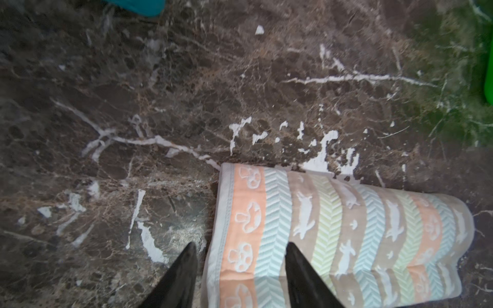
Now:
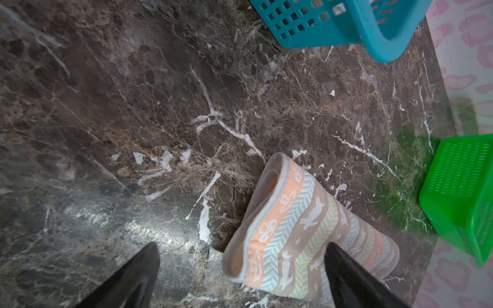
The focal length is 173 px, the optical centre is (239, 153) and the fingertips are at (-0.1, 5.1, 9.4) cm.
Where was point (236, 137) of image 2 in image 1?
[144, 145]
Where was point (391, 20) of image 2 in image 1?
out of view
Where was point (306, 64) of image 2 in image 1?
[200, 17]
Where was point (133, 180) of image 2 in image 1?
[50, 233]
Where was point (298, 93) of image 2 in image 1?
[205, 57]
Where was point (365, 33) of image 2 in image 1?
out of view
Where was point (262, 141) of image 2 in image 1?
[181, 134]
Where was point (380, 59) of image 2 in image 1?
out of view
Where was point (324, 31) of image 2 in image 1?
out of view
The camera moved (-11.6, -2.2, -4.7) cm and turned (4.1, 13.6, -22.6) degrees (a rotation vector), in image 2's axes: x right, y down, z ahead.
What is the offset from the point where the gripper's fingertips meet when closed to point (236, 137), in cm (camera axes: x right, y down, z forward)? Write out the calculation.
Same point in image 1: (144, 145)
Lens distortion: small
With the camera's turn undone = (144, 145) rotated by (-4.1, -13.6, 22.6) degrees = (94, 106)
Disparity in x = 94 - 236 = -142 px
Pixels from centre = 94 - 239 = -145 px
Depth = (focal length · move right - pixels from centre · move ahead) / disparity = (173 · (-11.6) - (-145) · (-4.7)) / (-142) = (-2006.8 - 681.5) / (-142) = -2688.3 / (-142) = 18.9 cm
Right of the camera ≈ -0.4 cm
Down from the camera ≈ -1.6 cm
Offset = (right, down, depth) - fingertips = (-0.4, -1.6, 18.9) - (-0.1, 5.1, 9.4) = (-0.3, -6.7, 9.5) cm
Between the fingers? no
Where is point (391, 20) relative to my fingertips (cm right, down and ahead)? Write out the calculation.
Same point in image 1: out of view, so can't triangulate
Depth ≈ 13.3 cm
Right of the camera ≈ 11.7 cm
Down from the camera ≈ -9.6 cm
Offset = (right, down, depth) - fingertips = (11.7, -9.6, 13.3) - (-0.1, 5.1, 9.4) = (11.8, -14.7, 3.9) cm
Between the fingers? no
